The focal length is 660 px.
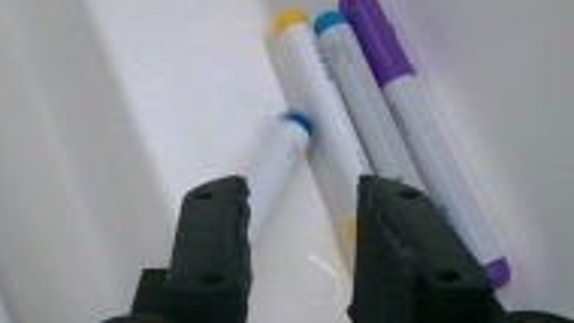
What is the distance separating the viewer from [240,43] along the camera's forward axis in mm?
273

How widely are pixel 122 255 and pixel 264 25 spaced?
0.114m

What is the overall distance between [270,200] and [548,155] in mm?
102

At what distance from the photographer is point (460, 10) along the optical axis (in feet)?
0.846

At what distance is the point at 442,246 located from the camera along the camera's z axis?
0.082 meters

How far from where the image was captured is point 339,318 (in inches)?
9.45

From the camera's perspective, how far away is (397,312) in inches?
3.14

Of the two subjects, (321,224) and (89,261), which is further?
(321,224)

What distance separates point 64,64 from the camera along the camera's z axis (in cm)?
25.2

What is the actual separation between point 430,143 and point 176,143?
0.323 ft

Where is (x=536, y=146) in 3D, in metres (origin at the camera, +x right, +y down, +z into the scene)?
(0.090, -0.005, 0.246)

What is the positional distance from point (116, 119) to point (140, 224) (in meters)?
0.044

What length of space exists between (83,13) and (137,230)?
94mm

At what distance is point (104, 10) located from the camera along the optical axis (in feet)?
0.872

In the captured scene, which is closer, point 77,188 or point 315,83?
point 77,188

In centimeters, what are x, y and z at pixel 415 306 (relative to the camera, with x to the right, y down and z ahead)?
(1.4, 1.6, 7.4)

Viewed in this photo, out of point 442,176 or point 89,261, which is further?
point 442,176

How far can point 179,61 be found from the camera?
0.870 feet

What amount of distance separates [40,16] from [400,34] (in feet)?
0.488

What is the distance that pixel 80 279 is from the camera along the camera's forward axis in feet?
0.724

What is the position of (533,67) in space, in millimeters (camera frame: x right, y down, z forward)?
(86, -33, 237)
